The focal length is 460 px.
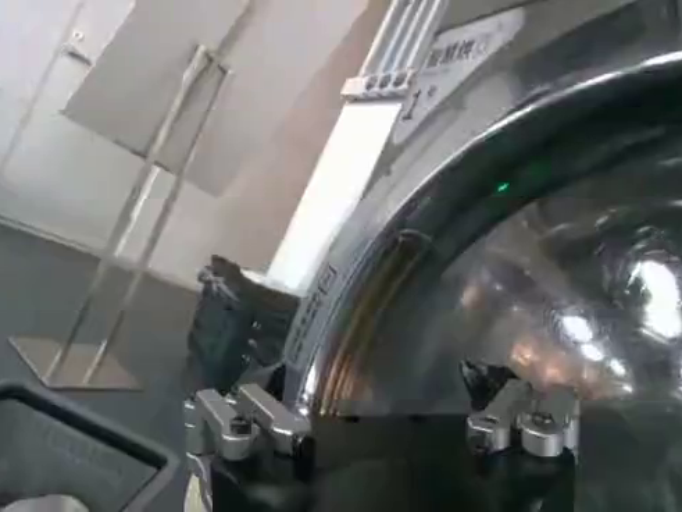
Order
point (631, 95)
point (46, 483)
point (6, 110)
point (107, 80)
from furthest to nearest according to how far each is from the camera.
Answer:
point (6, 110)
point (107, 80)
point (46, 483)
point (631, 95)

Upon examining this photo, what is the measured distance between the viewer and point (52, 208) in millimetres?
2871

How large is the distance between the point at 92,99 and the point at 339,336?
1210 mm

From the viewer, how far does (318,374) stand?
0.383m

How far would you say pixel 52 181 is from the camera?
2.839 metres

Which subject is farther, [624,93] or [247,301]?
[247,301]

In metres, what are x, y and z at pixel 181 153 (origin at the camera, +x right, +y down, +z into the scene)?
(-0.504, -0.322, 1.476)

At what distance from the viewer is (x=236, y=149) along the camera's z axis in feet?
5.230

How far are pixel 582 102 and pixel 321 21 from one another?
4.887ft

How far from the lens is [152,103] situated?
1.362m

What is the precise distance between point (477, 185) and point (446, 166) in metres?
0.027

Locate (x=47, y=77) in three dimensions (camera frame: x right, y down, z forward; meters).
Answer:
(-1.682, -1.023, 2.699)

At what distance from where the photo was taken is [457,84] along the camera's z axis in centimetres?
41.6

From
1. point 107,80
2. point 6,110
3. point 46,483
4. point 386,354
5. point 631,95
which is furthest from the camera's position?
point 6,110

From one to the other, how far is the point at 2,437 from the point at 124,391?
75.2 centimetres

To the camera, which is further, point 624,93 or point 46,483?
point 46,483

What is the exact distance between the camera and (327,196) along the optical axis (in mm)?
2234

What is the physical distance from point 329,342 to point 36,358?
134.2 cm

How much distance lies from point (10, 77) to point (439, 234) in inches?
122.35

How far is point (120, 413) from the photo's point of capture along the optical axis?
4.207 ft

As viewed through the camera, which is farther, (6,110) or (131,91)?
(6,110)

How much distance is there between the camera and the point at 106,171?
2.992 m

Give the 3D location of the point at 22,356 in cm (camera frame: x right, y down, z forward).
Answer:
(-91.3, 29.0, 133.7)
